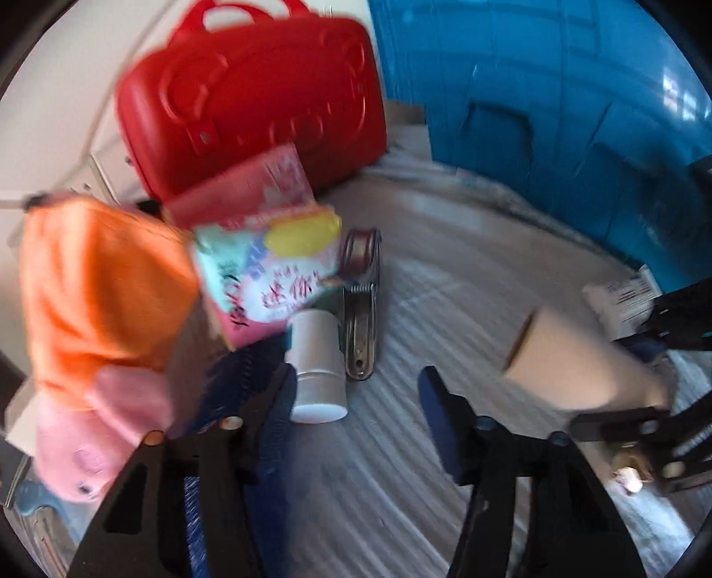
Taking depth into account, what's the distance between the surface at (196, 390) and the surface at (506, 384)? Roughly is fine. Write numbers in words.
Seven inches.
how far the surface at (128, 387) from the surface at (235, 284)
Roughly is fine. Write numbers in words.
Three inches.
Which is the more faraway one, the surface at (506, 384) or the surface at (576, 229)?
The surface at (576, 229).
